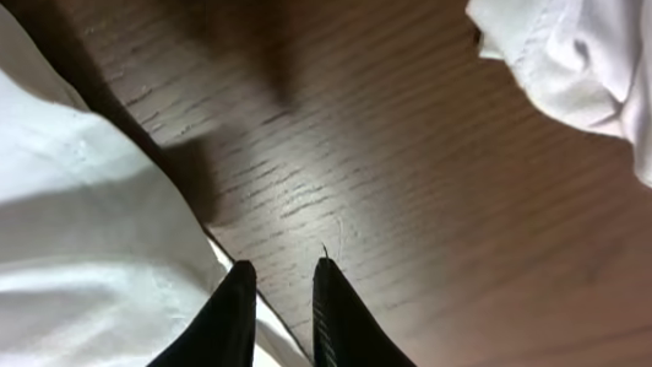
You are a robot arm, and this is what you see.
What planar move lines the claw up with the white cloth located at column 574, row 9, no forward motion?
Right 6.6 centimeters, up 6.2 centimeters.
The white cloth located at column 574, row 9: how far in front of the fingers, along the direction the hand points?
2.4 centimeters.
